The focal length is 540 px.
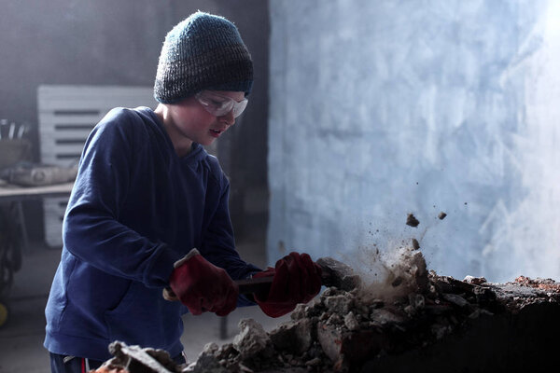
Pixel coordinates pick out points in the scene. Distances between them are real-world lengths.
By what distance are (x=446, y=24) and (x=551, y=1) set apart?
709 mm

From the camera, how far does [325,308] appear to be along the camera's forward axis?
5.10 ft

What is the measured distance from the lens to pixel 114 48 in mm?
6891

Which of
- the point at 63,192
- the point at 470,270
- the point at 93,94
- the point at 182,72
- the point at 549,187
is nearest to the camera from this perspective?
the point at 182,72

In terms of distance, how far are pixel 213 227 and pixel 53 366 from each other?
65 cm

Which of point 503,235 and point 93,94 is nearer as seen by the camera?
point 503,235

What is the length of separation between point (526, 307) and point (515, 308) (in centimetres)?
4

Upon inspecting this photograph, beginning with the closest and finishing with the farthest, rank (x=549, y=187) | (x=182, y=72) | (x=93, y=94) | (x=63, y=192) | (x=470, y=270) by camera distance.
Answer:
(x=182, y=72) < (x=549, y=187) < (x=470, y=270) < (x=63, y=192) < (x=93, y=94)

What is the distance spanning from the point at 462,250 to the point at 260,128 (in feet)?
17.7

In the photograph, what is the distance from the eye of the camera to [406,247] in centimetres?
167

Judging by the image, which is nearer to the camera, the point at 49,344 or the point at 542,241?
the point at 49,344

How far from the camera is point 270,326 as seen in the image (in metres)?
4.36

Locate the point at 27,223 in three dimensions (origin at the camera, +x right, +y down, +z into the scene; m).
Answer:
(-3.15, 0.46, 6.79)

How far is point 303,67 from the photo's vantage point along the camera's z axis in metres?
4.83

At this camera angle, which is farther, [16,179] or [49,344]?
[16,179]

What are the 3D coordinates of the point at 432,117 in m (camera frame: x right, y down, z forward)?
(0.91, -0.41, 3.23)

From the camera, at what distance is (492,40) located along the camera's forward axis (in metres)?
2.76

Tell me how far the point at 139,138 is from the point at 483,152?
192cm

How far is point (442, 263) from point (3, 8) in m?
5.77

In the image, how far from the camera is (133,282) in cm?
160

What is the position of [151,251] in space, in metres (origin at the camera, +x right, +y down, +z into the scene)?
(-0.32, 0.16, 1.35)

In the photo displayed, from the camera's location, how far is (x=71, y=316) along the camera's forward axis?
1.58 m

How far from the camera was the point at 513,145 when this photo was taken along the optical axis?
8.71 ft
